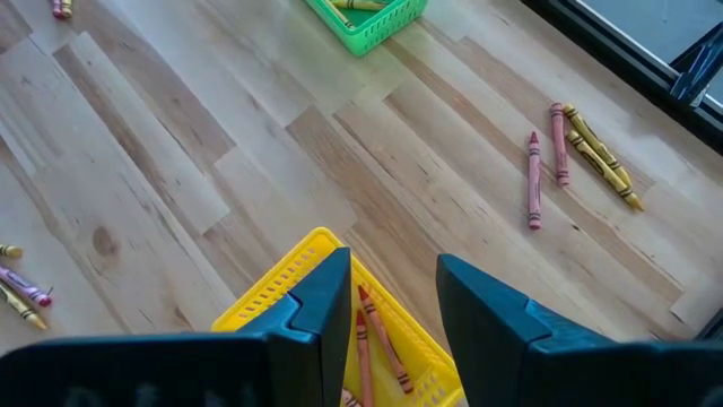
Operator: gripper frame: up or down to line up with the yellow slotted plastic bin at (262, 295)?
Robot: down
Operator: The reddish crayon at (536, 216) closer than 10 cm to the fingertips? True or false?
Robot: false
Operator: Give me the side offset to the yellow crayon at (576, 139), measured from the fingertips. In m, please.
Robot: right by 0.179 m
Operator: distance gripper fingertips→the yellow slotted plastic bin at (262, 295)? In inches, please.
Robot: 7.8 in
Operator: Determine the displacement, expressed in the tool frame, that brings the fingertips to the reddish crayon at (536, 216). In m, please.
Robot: right by 0.135 m, down by 0.067 m and forward by 0.200 m
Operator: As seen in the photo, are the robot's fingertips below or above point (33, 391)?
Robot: above
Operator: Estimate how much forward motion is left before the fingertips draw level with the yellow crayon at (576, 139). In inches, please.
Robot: 9.4 in
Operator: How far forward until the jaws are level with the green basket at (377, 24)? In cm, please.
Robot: 27.1 cm
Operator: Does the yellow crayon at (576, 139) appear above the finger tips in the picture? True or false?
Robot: true
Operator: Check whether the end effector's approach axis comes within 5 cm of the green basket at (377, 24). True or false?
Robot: false
